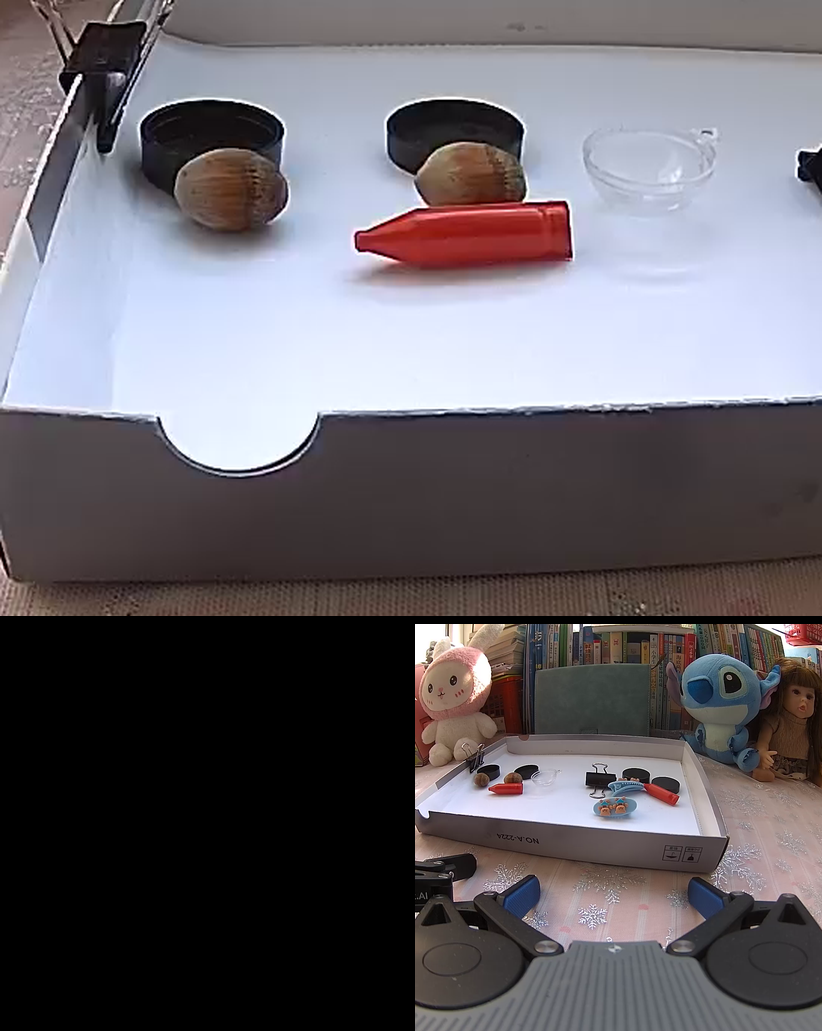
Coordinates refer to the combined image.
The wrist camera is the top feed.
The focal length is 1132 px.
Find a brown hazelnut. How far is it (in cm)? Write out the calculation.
Pixel: (231, 190)
Edge pixels: (174, 191), (283, 191)
Span in pixels = 283 - 174 = 109 px
Actual span: about 2.3 cm
Distance = focal length * actual span / span in pixels = 1132 * 2.3 / 109 = 23.9 cm
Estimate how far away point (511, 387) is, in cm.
20.4
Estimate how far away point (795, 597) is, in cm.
16.4
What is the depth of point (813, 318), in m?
0.22
